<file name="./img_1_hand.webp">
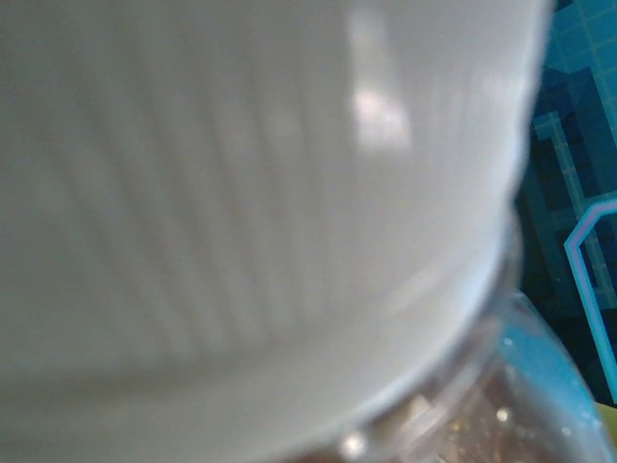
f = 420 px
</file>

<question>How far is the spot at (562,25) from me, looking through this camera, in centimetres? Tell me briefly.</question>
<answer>Close to 57.0 cm.</answer>
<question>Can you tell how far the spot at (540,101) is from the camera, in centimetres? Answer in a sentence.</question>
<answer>The spot at (540,101) sits about 60.1 cm away.</answer>
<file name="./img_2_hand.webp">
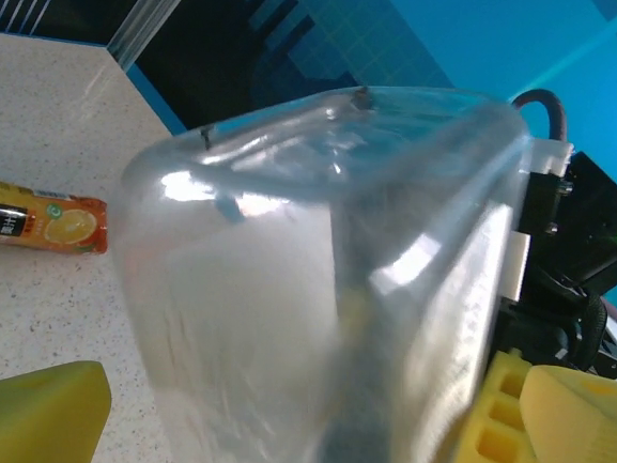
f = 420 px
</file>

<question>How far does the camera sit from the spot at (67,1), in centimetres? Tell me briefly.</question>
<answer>Maybe 60.8 cm.</answer>
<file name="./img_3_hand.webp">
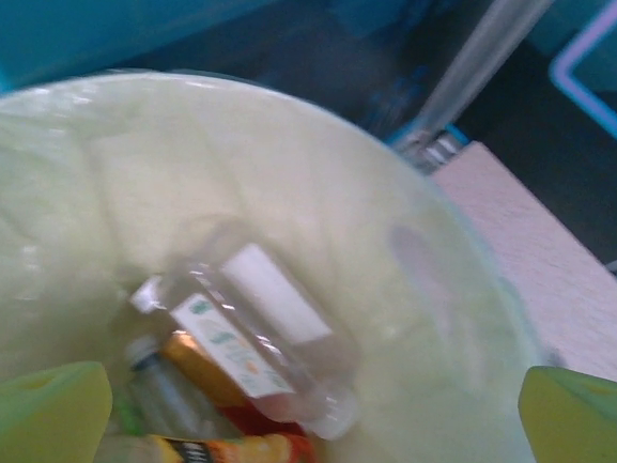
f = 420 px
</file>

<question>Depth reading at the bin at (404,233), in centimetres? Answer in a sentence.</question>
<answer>It's about 21.4 cm away.</answer>
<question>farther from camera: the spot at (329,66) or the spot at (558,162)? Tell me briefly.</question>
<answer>The spot at (558,162), I'd say.</answer>
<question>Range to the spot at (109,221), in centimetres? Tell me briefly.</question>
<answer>24.2 cm from the camera.</answer>
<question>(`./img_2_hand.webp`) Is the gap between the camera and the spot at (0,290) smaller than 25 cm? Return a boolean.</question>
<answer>False</answer>
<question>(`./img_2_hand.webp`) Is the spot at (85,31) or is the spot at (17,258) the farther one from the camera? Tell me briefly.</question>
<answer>The spot at (85,31), by depth.</answer>
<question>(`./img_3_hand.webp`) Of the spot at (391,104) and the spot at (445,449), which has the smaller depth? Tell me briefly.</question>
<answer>The spot at (445,449), it seems.</answer>
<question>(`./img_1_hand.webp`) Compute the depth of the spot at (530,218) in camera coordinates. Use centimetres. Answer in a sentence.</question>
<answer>Its depth is about 63.5 cm.</answer>
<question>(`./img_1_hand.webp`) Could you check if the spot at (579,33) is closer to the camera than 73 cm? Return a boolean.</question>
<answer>True</answer>
